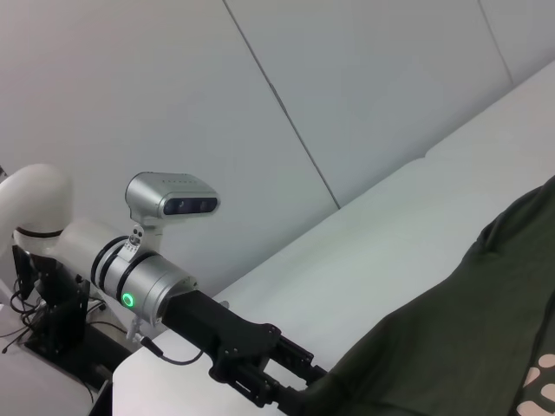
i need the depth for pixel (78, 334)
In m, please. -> about 1.71 m
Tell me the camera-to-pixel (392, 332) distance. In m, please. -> about 0.50 m
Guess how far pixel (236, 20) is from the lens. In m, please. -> about 0.79 m
